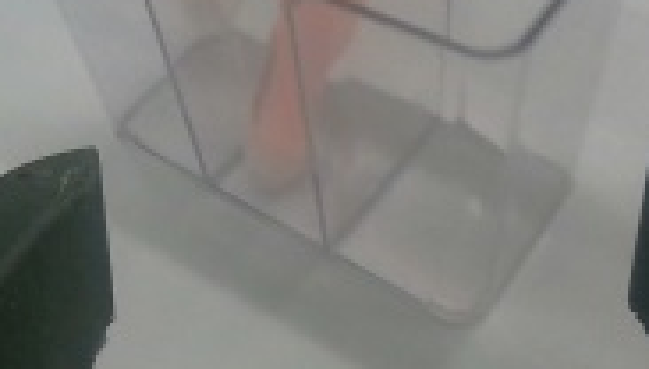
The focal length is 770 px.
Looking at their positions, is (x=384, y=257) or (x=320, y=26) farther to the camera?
(x=384, y=257)

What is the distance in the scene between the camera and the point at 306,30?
13.9 centimetres

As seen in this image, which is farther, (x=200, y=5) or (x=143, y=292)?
(x=143, y=292)

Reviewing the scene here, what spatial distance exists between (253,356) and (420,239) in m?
0.050

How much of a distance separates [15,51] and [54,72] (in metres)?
0.020

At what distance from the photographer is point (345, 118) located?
0.497 feet

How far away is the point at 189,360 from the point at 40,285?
0.110 metres

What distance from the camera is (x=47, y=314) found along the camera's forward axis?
8.1cm

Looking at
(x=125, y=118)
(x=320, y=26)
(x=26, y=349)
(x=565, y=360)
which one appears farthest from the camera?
(x=125, y=118)

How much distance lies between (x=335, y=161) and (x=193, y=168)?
0.064m

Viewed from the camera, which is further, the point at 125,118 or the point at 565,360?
the point at 125,118

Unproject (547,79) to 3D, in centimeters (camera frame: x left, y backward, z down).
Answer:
(-3.9, -13.5, -1.8)

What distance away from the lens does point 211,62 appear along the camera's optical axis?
0.554 ft

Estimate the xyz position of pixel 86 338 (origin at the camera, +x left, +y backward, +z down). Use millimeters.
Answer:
(29, -92, 19)

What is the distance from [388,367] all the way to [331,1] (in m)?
0.090

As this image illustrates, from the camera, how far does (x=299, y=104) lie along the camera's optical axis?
0.522 feet

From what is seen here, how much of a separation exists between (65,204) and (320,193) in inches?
3.87

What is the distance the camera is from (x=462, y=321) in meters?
0.185

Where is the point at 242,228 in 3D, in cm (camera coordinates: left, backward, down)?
(2.2, -20.8, 1.2)

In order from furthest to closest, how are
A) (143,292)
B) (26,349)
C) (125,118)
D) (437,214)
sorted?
(125,118)
(143,292)
(437,214)
(26,349)

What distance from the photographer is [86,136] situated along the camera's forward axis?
235 millimetres

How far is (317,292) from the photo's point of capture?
0.636 ft

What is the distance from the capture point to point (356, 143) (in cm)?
15.5
